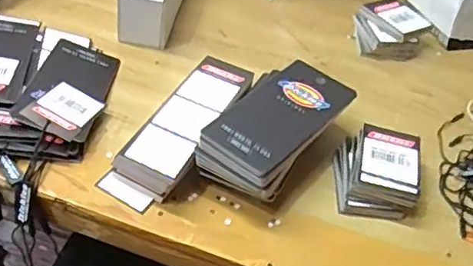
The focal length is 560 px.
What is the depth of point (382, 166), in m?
0.349
